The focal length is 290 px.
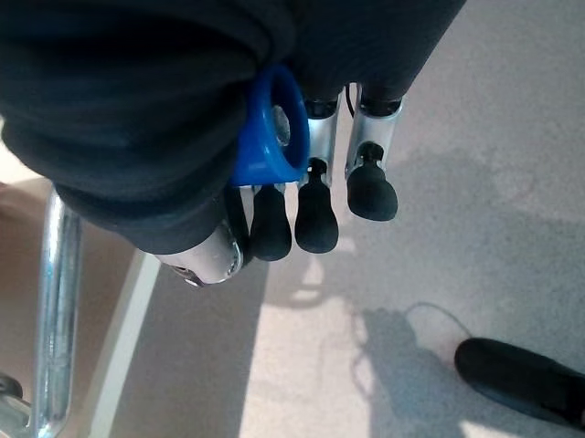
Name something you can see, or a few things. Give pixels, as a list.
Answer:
- blue knob [271,138]

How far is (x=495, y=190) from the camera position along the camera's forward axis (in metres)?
0.434

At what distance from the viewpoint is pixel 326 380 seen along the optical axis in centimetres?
43.2

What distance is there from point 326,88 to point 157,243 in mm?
77

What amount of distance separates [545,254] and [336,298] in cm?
28.4

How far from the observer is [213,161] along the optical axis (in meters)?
0.074

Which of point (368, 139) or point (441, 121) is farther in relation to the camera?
point (441, 121)

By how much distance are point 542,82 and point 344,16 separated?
604mm

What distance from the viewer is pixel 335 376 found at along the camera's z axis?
430mm

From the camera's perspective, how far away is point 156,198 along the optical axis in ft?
0.223

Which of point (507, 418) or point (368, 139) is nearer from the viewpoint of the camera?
point (368, 139)

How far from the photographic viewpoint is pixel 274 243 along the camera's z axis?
0.117m

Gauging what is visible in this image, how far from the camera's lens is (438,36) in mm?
80

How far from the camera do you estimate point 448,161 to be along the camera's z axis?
483 mm

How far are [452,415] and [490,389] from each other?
5.8cm

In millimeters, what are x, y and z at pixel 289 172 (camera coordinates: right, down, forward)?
(3, -18, 85)

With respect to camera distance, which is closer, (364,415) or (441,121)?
(364,415)

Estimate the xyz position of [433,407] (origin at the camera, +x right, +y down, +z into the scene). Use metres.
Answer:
(0.201, 0.228, 0.371)
